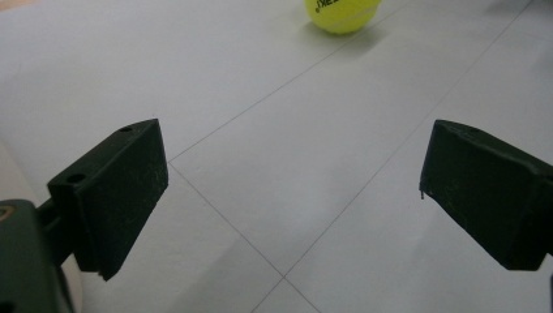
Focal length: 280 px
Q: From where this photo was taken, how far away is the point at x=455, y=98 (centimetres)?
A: around 20.0 centimetres
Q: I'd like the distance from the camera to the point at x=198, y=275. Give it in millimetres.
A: around 120 millimetres
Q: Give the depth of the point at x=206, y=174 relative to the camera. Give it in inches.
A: around 6.1 inches
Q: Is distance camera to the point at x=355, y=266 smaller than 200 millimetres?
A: yes
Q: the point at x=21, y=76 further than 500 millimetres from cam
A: no
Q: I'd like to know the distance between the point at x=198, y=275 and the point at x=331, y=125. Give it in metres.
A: around 0.116 metres
